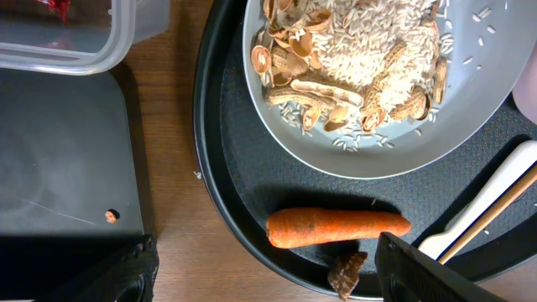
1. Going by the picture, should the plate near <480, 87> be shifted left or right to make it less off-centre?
left
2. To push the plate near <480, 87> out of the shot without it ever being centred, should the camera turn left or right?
left
